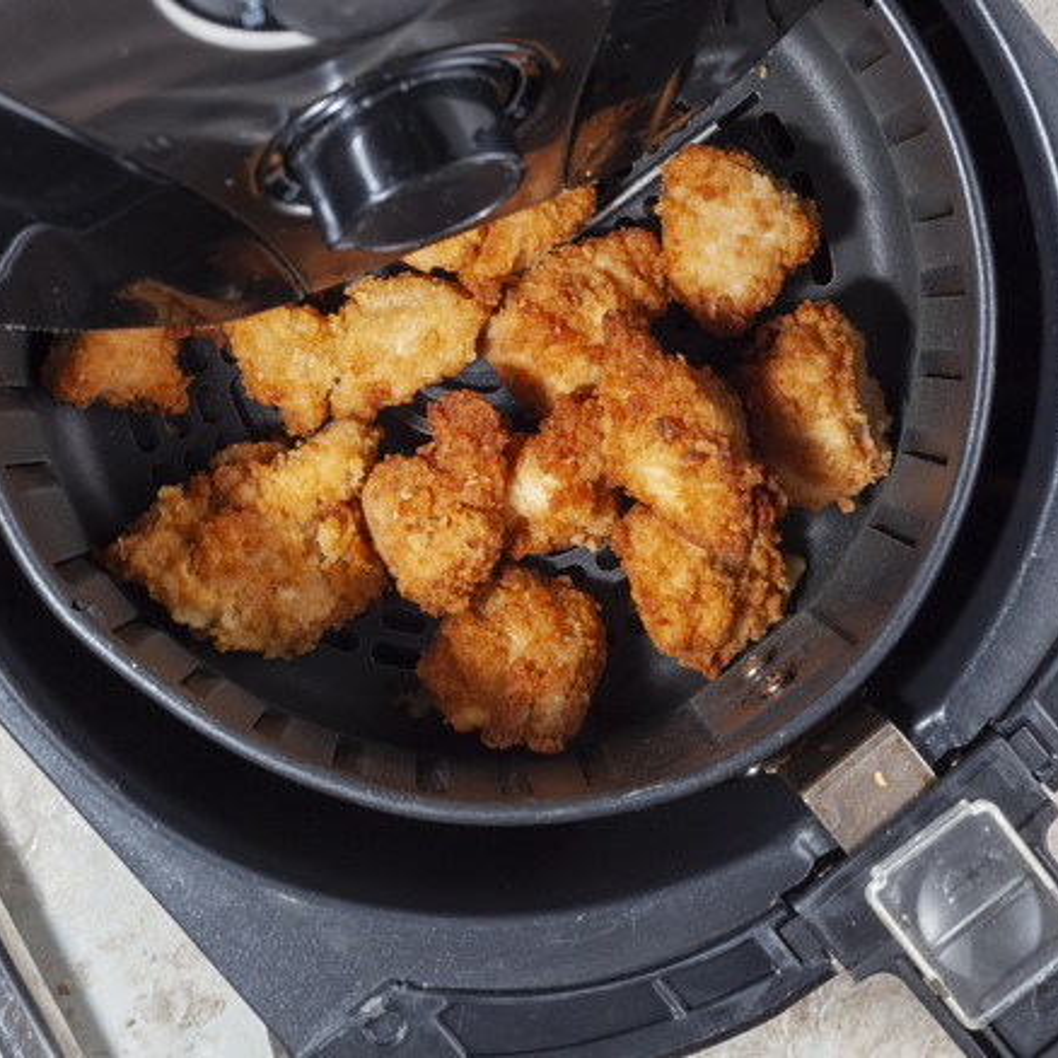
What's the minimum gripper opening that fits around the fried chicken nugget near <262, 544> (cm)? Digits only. 4.6
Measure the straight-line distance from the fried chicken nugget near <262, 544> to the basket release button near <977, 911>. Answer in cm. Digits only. 16.2
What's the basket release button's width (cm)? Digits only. 3.0
